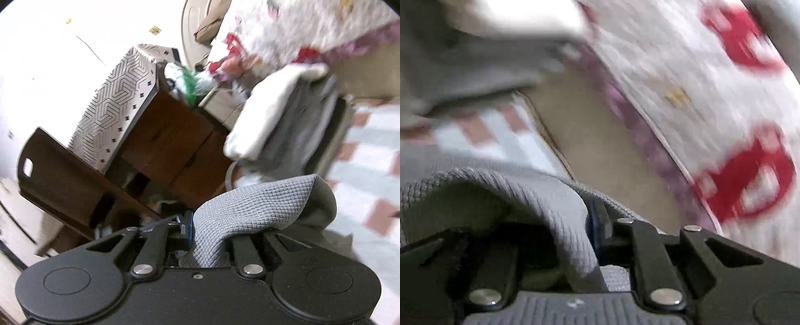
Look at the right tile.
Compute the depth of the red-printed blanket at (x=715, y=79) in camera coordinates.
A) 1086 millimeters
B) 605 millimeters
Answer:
B
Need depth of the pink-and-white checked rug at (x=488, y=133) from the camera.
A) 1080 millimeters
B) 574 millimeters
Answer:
B
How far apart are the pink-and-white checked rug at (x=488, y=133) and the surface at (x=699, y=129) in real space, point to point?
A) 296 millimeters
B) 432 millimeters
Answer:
B
